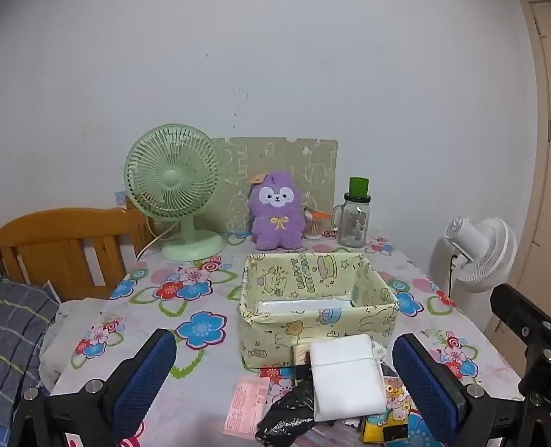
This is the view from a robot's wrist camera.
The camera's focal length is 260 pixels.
[request] Give me the range from the camera to pixel <405, 112>. Answer in cm.
[reply] 72.3
[request] What depth would a depth sensor at the camera report for pixel <88, 218>? Answer in cm.
[reply] 69.1
[request] What is the depth value of pixel <147, 87>? Answer in cm.
[reply] 62.8
[request] Estimate the real-world distance between pixel <147, 87> and pixel <405, 112>. Answer in cm.
[reply] 79.3
[request] Check whether the distance from the camera to pixel <155, 217> exceeds 100 centimetres.
[reply] No.
[request] Let me know the depth of pixel <377, 423>. Answer in cm.
[reply] 19.0
